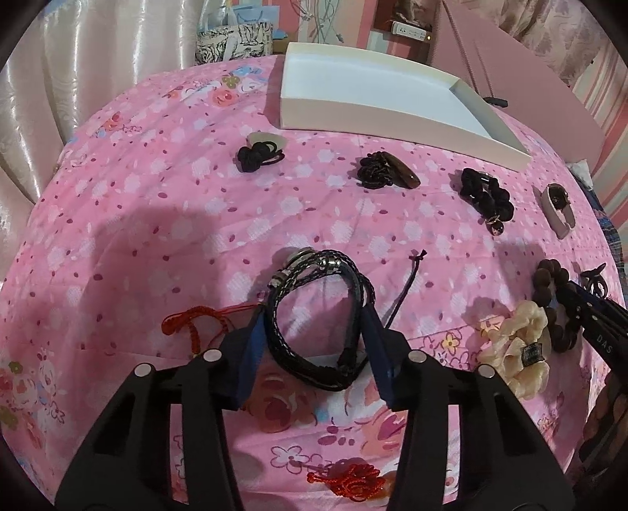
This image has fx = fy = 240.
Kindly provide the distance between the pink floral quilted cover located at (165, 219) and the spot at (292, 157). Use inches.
Roughly 4.3 inches.
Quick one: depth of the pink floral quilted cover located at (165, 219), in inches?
About 5.3 inches from the camera.
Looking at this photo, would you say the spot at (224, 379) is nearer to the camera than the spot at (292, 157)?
yes
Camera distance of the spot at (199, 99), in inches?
It's 7.6 inches away.
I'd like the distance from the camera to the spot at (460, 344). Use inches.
Looks like 4.8 inches.
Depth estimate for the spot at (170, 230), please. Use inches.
Depth: 5.4 inches.
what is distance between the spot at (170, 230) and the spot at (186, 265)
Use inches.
1.1 inches
